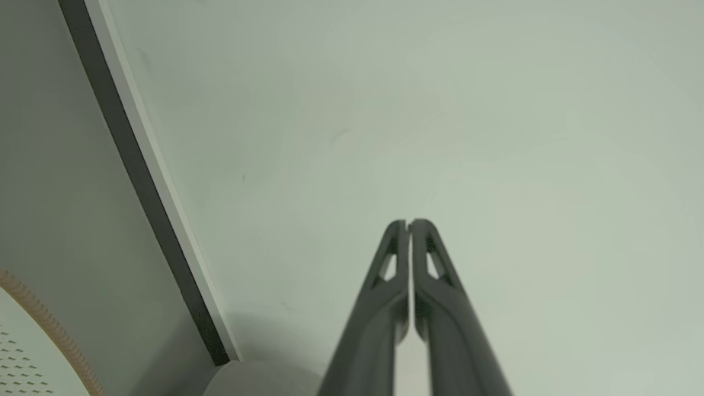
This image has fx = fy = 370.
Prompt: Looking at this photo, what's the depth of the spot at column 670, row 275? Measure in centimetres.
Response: about 61.6 centimetres

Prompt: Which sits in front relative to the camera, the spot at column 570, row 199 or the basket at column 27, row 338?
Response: the basket at column 27, row 338

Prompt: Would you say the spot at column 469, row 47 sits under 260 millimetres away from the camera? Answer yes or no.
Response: no

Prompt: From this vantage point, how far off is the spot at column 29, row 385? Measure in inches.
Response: about 16.5 inches

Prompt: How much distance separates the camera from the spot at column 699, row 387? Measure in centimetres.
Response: about 73.4 centimetres

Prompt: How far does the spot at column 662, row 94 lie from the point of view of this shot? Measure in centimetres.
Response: about 48.2 centimetres

